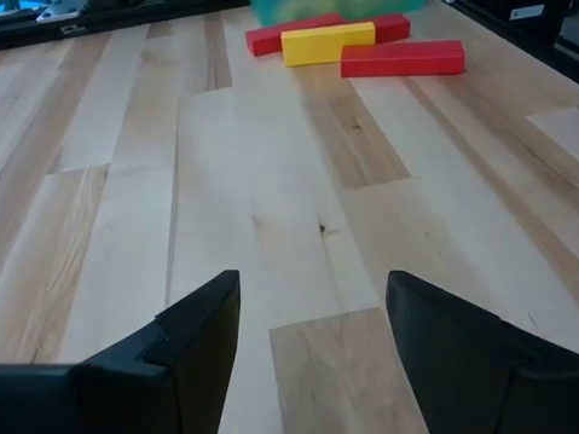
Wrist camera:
After img = np.flipud(img), which side of the red block at <434, 58> is the yellow block at <313, 46> on, right or left?
Options: right | left
left
Which way, left or right in the camera view, would the red block at <434, 58> need to slide to close the horizontal gap with the yellow block at <313, 46>?
Options: left | right
left
